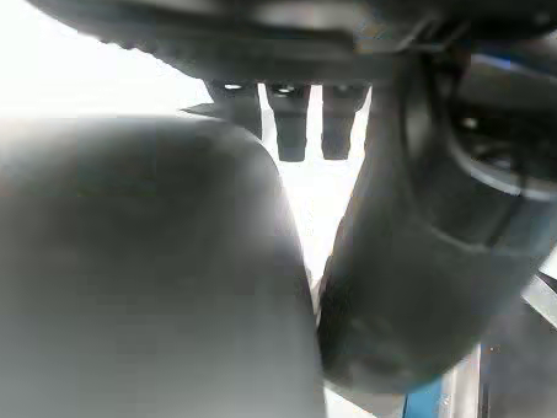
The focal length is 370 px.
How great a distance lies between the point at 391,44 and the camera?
0.148ft

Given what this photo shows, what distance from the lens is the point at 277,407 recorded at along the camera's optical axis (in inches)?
2.05

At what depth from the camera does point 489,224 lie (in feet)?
0.129

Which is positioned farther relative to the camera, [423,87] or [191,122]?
[191,122]

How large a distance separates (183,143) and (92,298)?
0.031 metres

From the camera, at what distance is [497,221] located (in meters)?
0.039

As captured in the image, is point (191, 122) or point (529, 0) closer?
point (529, 0)

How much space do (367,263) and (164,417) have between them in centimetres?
3.2

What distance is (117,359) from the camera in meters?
0.049

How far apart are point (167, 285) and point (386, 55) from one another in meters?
0.043

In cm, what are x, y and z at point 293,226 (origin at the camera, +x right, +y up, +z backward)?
(0.3, -0.3, -7.4)

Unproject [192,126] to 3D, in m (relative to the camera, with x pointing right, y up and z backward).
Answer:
(-0.016, 0.016, -0.074)

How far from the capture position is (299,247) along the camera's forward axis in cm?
7.3

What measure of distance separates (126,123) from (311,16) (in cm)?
4.0

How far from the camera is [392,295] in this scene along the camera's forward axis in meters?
0.055

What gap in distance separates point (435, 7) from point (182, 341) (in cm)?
5.3

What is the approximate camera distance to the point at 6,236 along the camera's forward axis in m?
0.054

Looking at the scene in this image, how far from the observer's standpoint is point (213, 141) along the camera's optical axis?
2.91 inches

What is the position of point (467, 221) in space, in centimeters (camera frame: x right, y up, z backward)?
(2.2, -0.2, -4.0)
